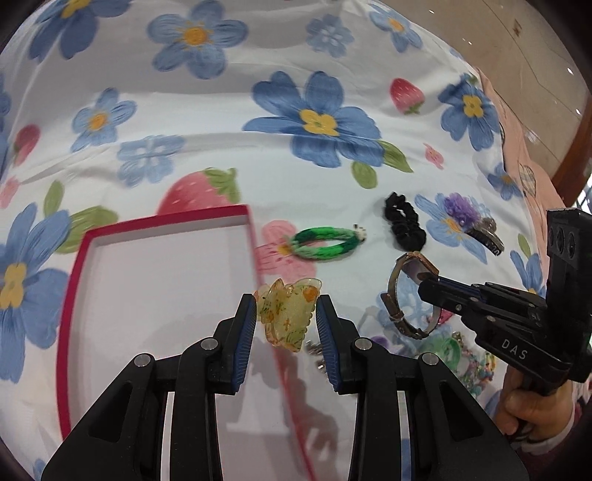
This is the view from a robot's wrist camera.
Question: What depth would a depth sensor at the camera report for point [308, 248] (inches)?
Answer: 9.3 inches

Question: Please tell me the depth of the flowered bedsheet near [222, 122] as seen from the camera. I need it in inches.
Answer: 13.5 inches

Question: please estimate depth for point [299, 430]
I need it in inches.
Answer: 5.4 inches

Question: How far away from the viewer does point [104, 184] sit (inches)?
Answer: 10.2 inches

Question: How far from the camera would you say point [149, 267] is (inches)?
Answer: 8.4 inches

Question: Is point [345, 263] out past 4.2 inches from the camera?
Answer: yes

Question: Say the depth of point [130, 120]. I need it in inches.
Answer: 11.4 inches

